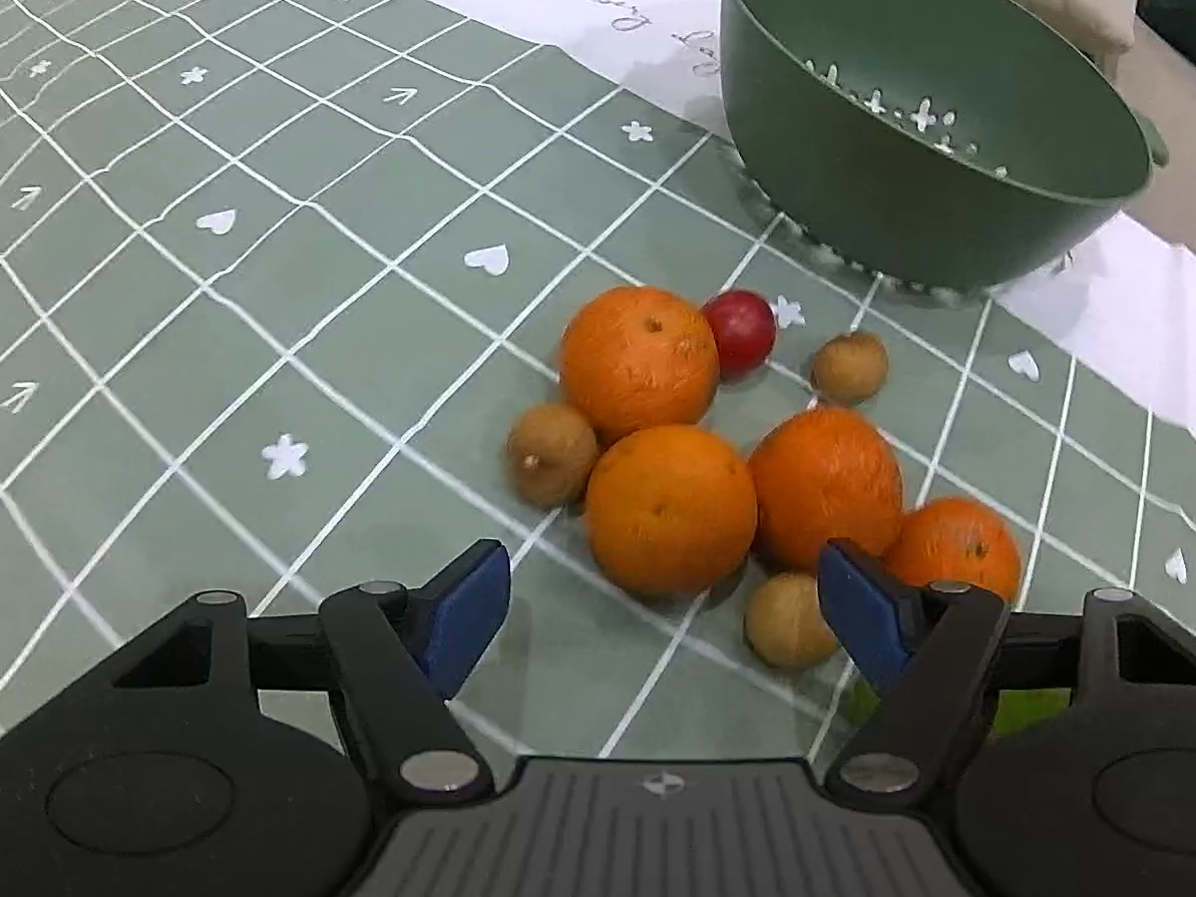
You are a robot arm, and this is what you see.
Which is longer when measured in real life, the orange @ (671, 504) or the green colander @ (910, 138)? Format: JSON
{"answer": "green colander"}

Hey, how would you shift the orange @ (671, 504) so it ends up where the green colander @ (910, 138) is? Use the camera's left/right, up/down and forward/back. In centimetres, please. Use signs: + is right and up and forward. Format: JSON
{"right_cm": 7.3, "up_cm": 10.2, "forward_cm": 3.2}

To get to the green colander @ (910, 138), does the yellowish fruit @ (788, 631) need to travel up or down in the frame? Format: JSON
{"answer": "up"}

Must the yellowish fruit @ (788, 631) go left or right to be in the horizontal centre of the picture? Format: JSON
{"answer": "left"}

